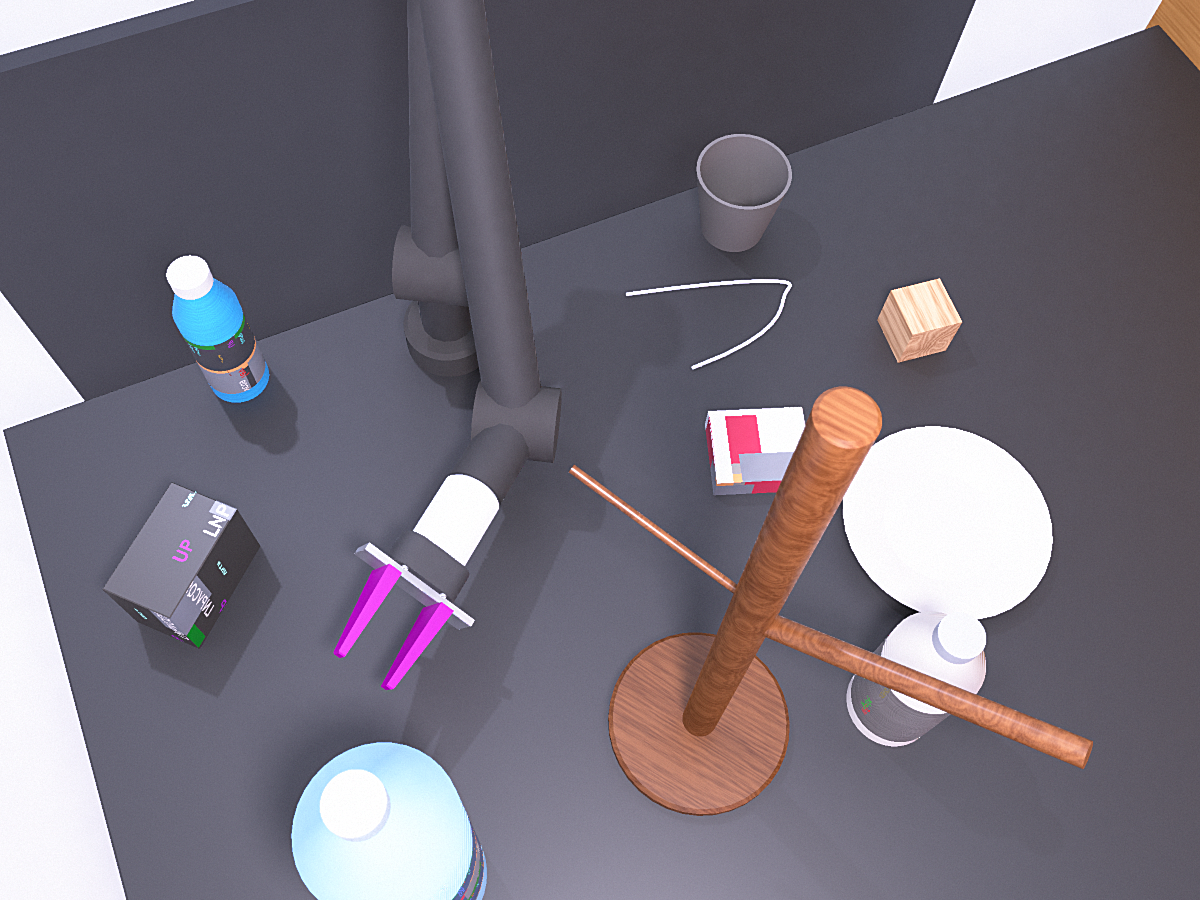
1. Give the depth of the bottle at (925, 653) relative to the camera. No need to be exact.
0.73 meters
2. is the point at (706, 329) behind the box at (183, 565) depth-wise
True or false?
True
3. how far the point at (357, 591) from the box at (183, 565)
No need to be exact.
0.13 meters
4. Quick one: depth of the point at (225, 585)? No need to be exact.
0.87 meters
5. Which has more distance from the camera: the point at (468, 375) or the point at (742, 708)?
The point at (468, 375)
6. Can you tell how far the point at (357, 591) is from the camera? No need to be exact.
0.89 meters
